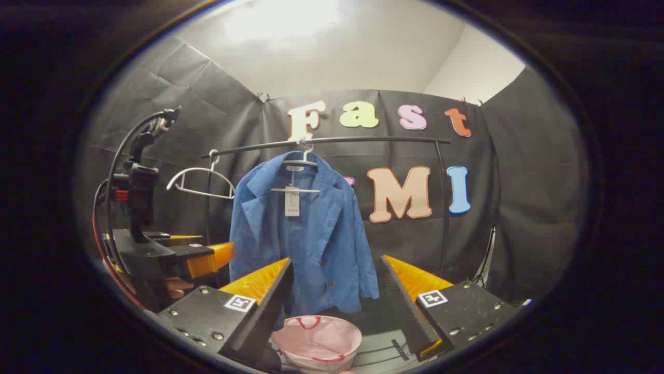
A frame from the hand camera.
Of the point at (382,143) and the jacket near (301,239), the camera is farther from the point at (382,143).
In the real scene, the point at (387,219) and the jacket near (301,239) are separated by 51.3 centimetres, point to point.
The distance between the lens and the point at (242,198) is 35.1 centimetres.
